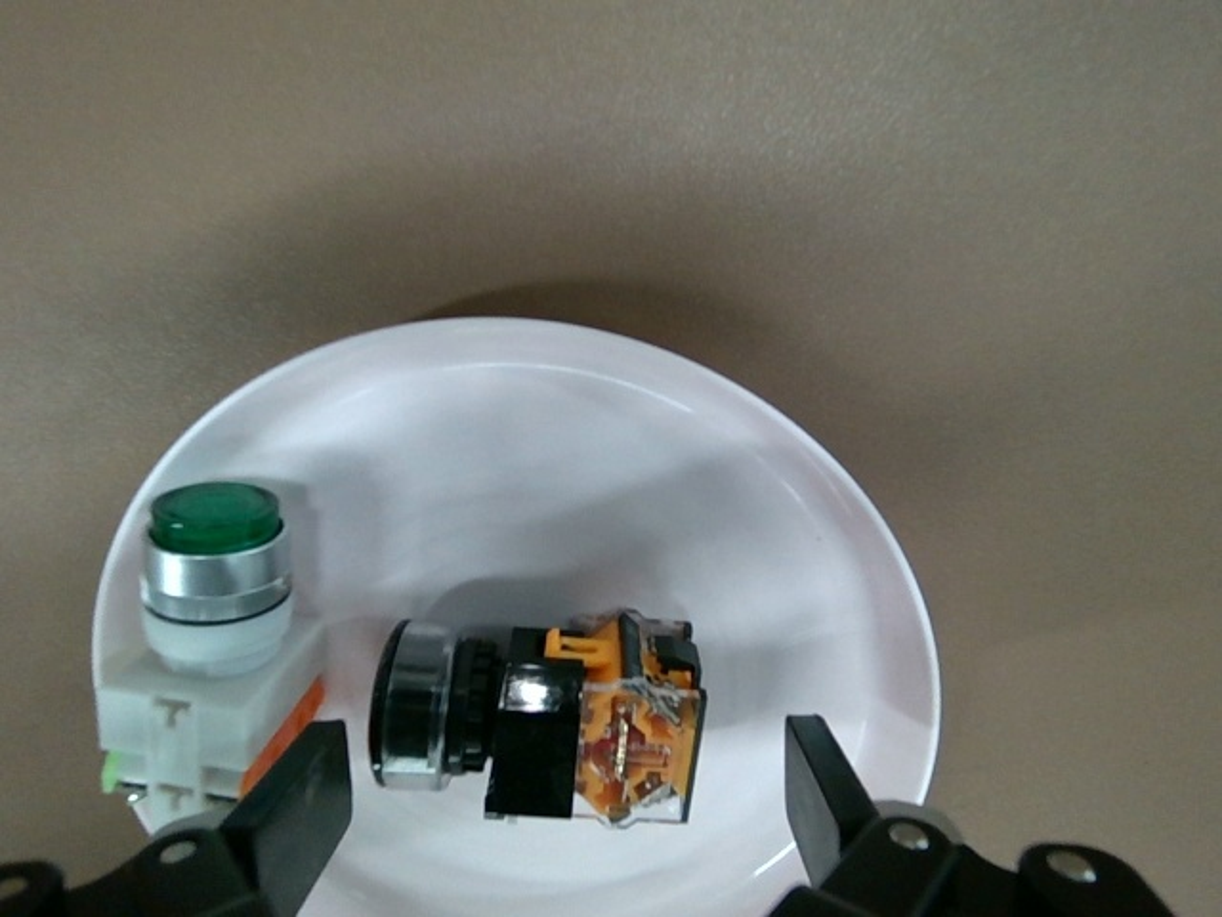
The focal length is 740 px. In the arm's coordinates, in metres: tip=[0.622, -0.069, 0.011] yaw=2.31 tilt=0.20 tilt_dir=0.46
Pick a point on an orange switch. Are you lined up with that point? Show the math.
Orange switch: at (545, 736)
Spot straight below the gripper: (566, 730)
Offset right in the image ≈ -0.004 m
Offset up in the image ≈ 0.006 m
Image right, in the arm's axes = (cos(yaw), sin(yaw)) = (cos(2.31), sin(2.31)) = (-0.674, 0.739)
Image up, in the arm's axes = (-sin(yaw), cos(yaw)) = (-0.739, -0.674)
Move = offset right × image right + offset up × image up = -0.004 × (-0.674, 0.739) + 0.006 × (-0.739, -0.674) = (-0.002, -0.007) m
Goal = tip + move = (0.622, -0.069) + (-0.002, -0.007) = (0.620, -0.076) m
Length of the move = √((-0.002)² + (-0.007)²) = 0.007 m
Lined up (within 0.02 m)? 0.007 < 0.02, so yes
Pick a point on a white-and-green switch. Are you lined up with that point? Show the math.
White-and-green switch: at (207, 631)
Spot straight below the gripper: (566, 730)
Offset right in the image ≈ -0.069 m
Offset up in the image ≈ 0.031 m
Image right, in the arm's axes = (cos(yaw), sin(yaw)) = (cos(2.31), sin(2.31)) = (-0.674, 0.739)
Image up, in the arm's axes = (-sin(yaw), cos(yaw)) = (-0.739, -0.674)
Move = offset right × image right + offset up × image up = -0.069 × (-0.674, 0.739) + 0.031 × (-0.739, -0.674) = (0.024, -0.072) m
Goal = tip + move = (0.622, -0.069) + (0.024, -0.072) = (0.646, -0.141) m
Length of the move = √(0.024² + (-0.072)²) = 0.076 m
Lined up (within 0.02 m)? 0.076 ≥ 0.02, so no
